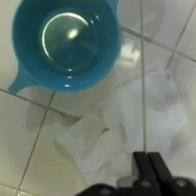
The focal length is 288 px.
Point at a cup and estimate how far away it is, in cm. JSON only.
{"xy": [66, 81], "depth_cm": 29.5}
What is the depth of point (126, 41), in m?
0.32
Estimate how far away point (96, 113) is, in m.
0.34
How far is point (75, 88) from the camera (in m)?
0.27
